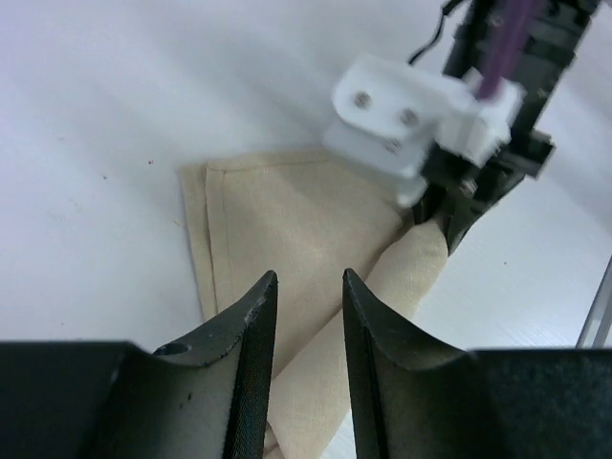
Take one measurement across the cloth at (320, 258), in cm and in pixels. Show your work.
True span ≈ 18.4 cm
Endpoints: (302, 151), (346, 412)
Span in pixels = √((346 - 302)² + (412 - 151)²) = 265 px
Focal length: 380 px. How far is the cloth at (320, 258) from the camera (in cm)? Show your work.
Depth = focal length × true span / span in pixels = 380 × 18.4 / 265 = 26.4 cm
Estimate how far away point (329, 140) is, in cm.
14.6
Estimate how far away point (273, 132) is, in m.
0.282
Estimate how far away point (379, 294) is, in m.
0.256
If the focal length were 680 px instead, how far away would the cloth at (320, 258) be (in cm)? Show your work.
Depth = focal length × true span / span in pixels = 680 × 18.4 / 265 = 47.2 cm
